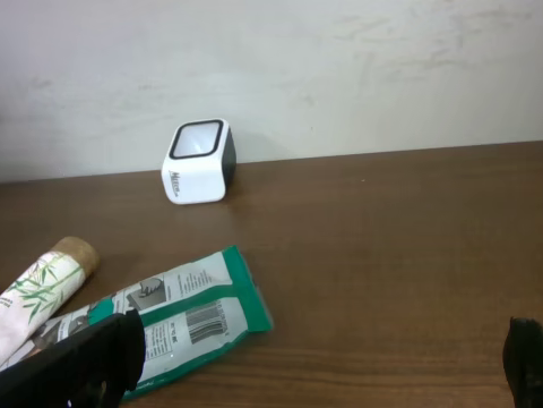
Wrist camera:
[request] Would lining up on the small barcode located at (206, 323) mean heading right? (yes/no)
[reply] no
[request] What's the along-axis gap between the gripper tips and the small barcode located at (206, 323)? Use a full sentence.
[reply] The fingertips would draw even with the small barcode located at (206, 323) after a forward move of 167 mm.
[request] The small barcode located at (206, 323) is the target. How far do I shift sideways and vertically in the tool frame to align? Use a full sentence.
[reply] To line the gripper up with the small barcode located at (206, 323) in its own frame, it should move 93 mm to the left and 150 mm down.
